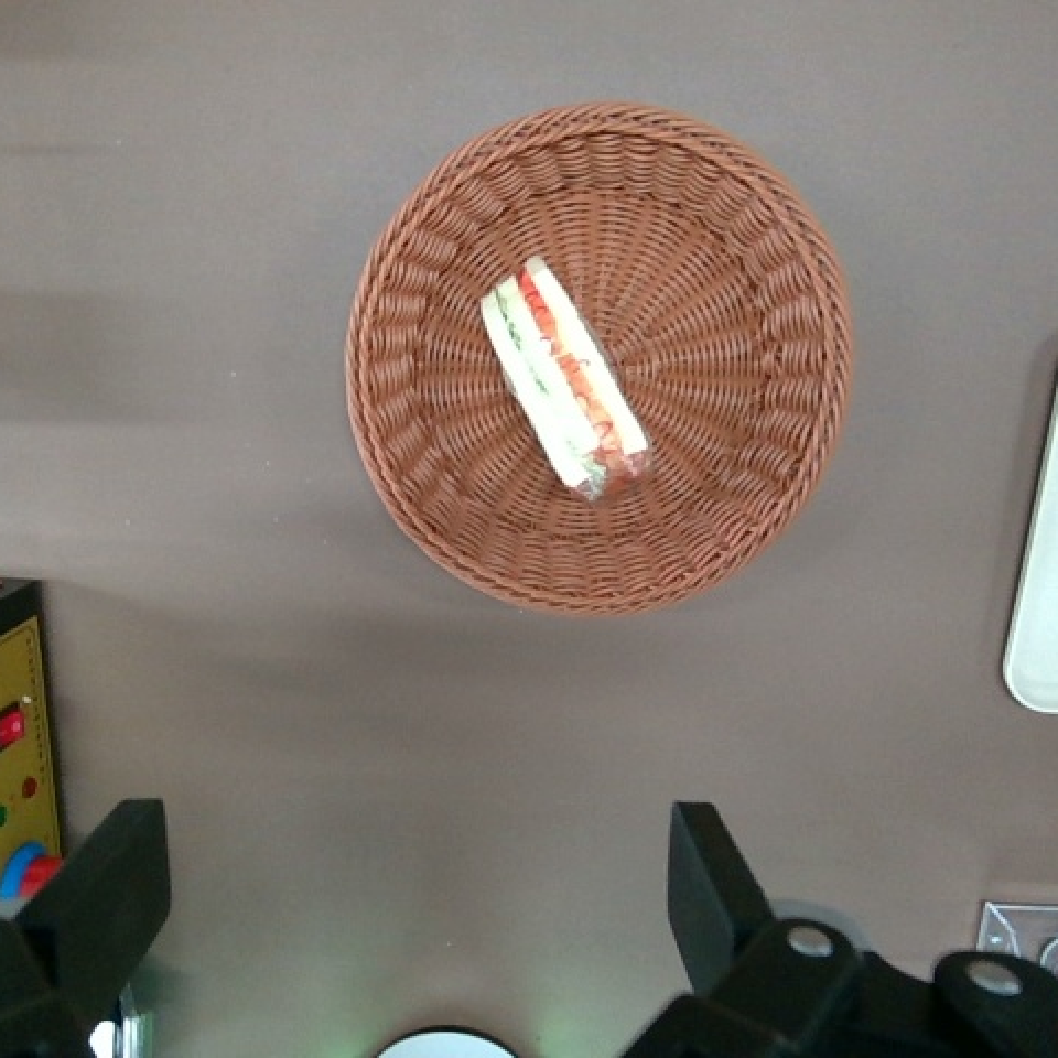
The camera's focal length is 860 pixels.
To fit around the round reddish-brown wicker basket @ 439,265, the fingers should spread 29.1 centimetres.
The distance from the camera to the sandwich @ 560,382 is 45.6 centimetres.
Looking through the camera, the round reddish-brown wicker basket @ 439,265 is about 51.8 centimetres away.
